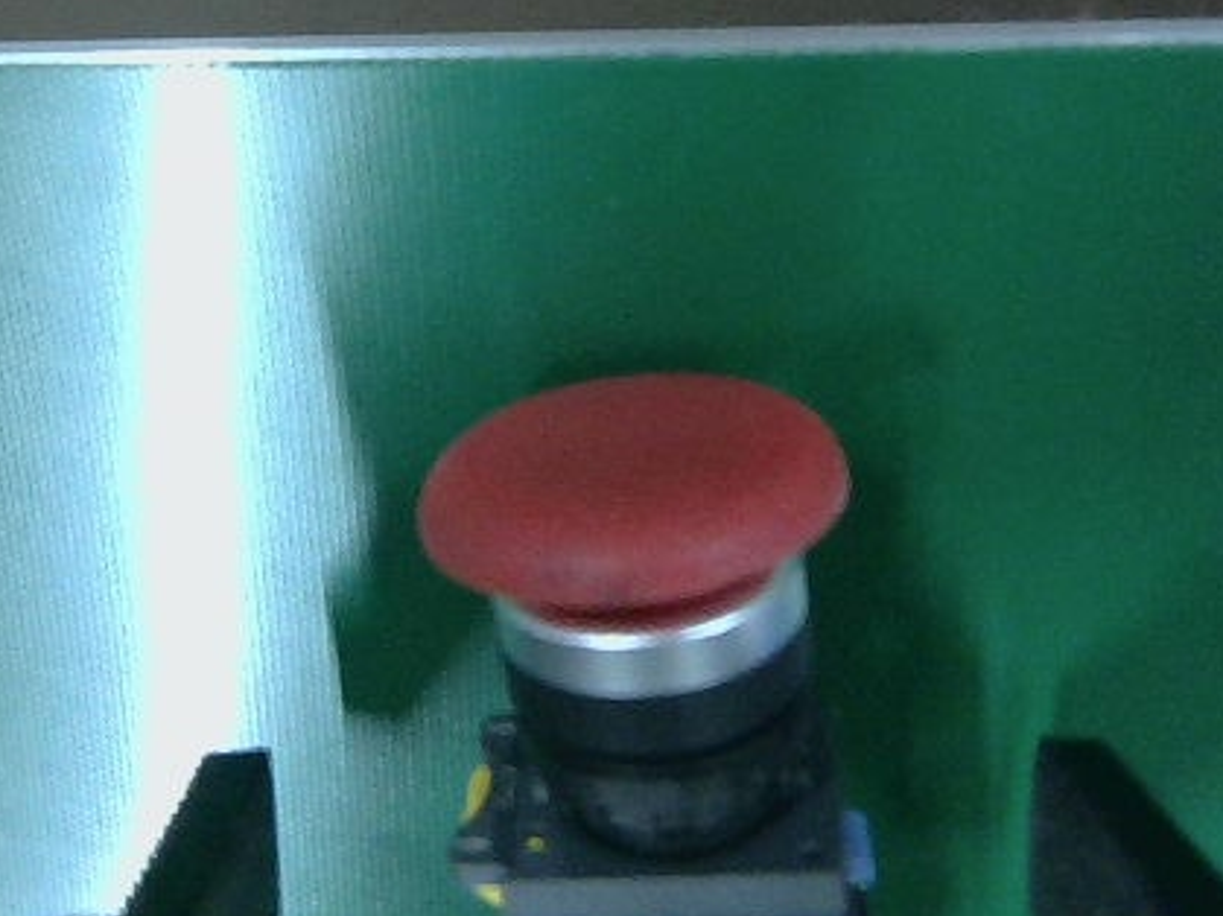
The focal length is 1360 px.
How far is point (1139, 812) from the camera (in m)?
0.124
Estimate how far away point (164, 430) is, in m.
0.152
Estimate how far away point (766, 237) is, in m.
0.139
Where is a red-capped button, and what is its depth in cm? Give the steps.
Pixel: (634, 500)
Endpoints: (421, 521), (848, 478)
Size in pixels = sqrt((848 - 421)^2 + (521 - 478)^2) = 429 px
True size: about 4.0 cm
Depth = focal length * true size / size in pixels = 1360 * 4.0 / 429 = 12.7 cm
